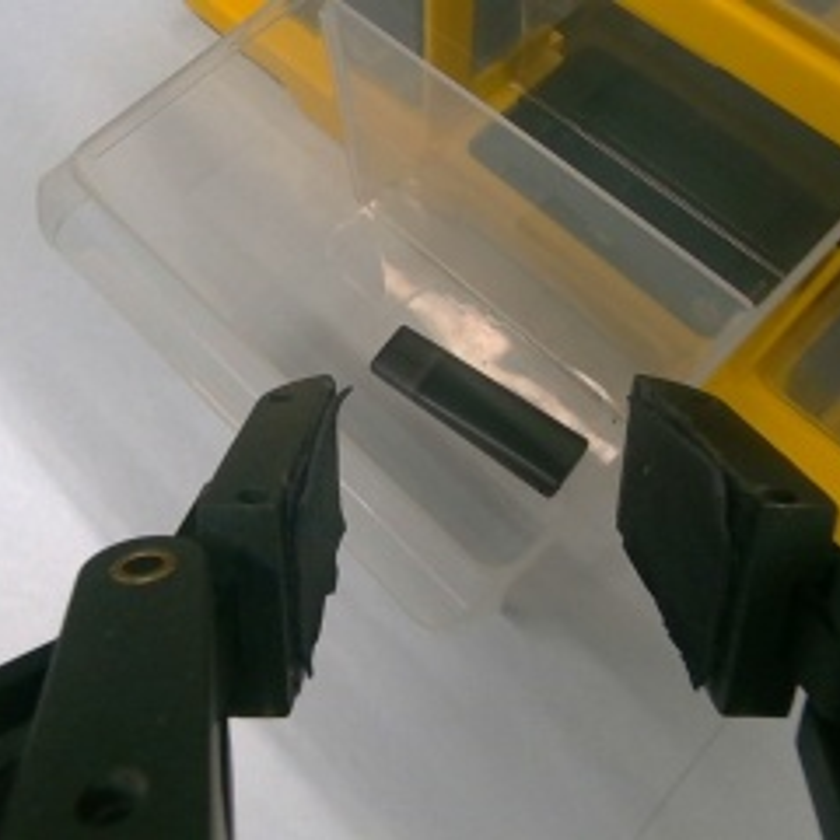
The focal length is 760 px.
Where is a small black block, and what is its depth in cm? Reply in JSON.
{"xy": [477, 411], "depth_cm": 20.5}
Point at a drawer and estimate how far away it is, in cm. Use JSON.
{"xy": [208, 225], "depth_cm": 26.1}
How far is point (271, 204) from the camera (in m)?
0.263
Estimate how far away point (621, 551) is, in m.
0.219
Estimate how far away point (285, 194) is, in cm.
26.5
